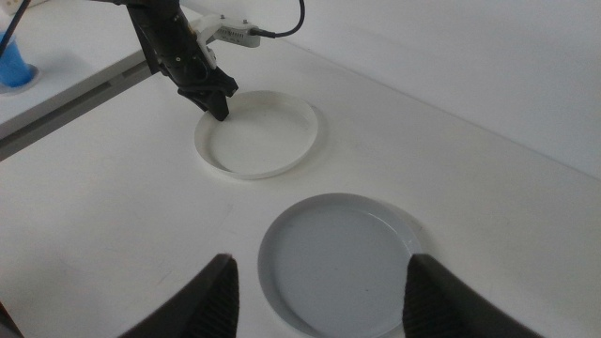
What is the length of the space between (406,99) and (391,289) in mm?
353

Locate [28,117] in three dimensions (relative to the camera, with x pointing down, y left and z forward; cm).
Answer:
(-8.8, 47.8, 74.9)

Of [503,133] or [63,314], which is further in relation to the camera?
[503,133]

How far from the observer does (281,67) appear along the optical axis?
0.790 m

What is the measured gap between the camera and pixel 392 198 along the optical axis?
0.562 metres

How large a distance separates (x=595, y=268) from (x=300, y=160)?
1.232ft

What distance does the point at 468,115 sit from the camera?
653mm

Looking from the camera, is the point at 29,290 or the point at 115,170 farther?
the point at 115,170

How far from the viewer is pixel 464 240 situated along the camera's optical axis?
0.512 metres

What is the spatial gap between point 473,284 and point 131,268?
0.394 metres

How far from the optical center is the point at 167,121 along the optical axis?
2.269ft

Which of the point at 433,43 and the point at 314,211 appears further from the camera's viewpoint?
the point at 433,43

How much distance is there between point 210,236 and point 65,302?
0.574 ft

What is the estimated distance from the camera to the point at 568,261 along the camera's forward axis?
0.486m

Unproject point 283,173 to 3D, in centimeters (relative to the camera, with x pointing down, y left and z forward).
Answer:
(0.7, 2.5, 60.5)

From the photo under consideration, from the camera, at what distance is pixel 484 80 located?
1.961 ft

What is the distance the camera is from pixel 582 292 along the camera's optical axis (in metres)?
0.459
